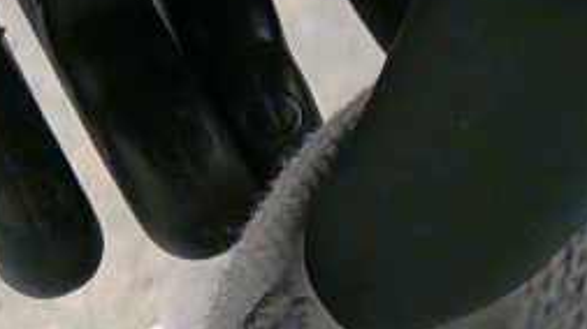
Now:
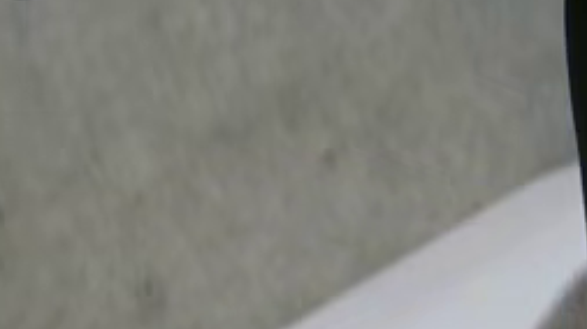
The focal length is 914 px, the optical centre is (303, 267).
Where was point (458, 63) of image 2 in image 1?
out of view
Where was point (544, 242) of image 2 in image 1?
out of view
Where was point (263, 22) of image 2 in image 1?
out of view
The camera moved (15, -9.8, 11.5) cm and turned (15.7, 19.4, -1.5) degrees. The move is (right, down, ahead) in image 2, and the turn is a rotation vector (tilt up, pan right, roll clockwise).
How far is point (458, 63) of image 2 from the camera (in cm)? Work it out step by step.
Match in image 1: out of view, so can't triangulate
Estimated depth: about 85.8 cm
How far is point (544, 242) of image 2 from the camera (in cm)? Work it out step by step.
Match in image 1: out of view, so can't triangulate
Estimated depth: about 61.3 cm
